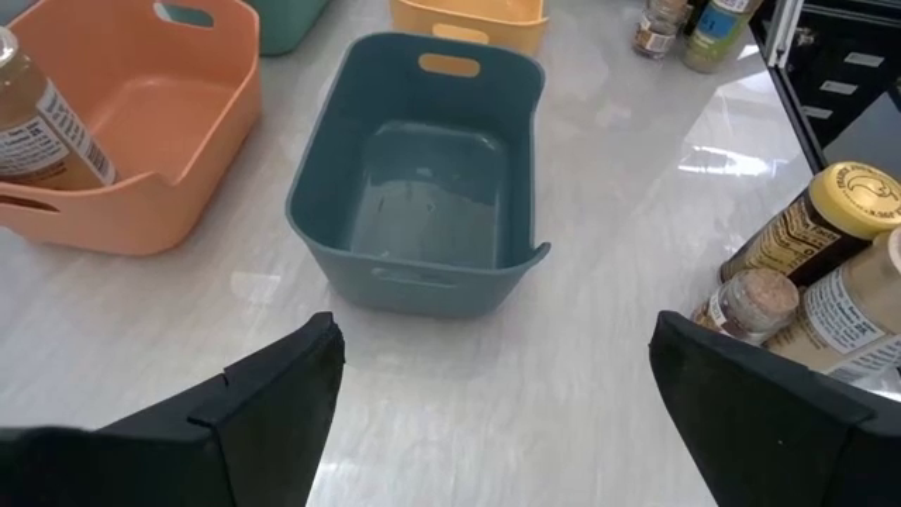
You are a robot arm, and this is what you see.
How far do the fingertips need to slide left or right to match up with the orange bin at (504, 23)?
2.9 cm right to line up with the orange bin at (504, 23).

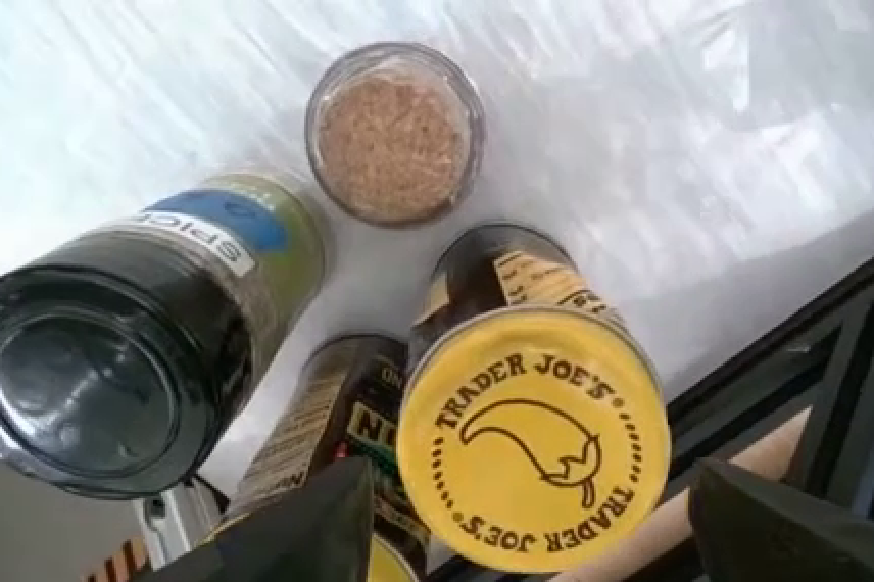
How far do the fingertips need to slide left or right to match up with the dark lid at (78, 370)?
7.5 cm left to line up with the dark lid at (78, 370).

